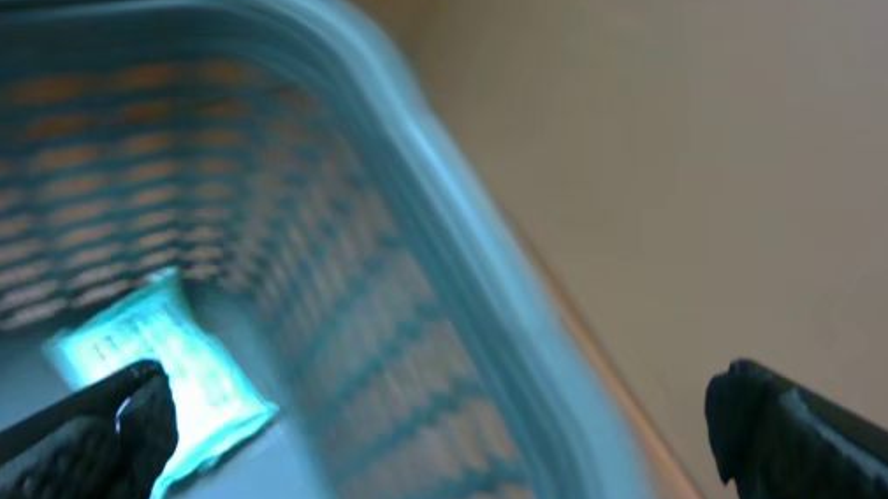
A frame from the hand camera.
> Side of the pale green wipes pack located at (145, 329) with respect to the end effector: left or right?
left
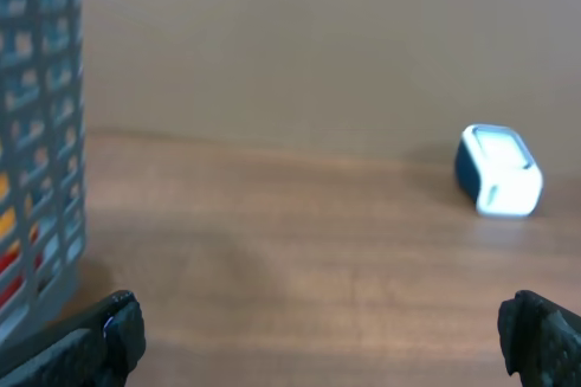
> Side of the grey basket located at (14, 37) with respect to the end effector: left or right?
left
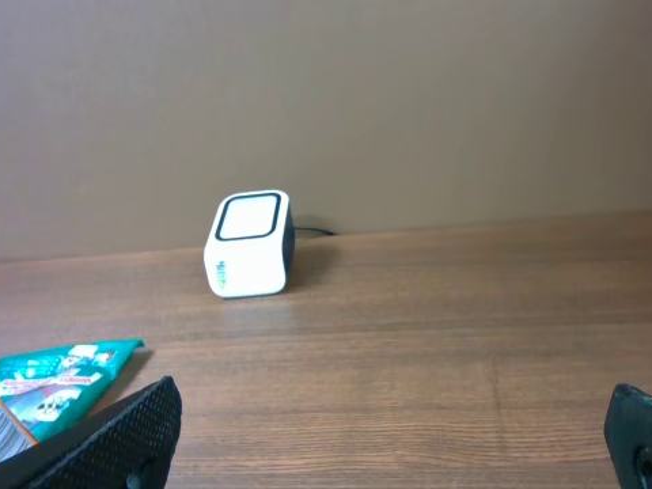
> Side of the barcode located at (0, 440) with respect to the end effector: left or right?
left
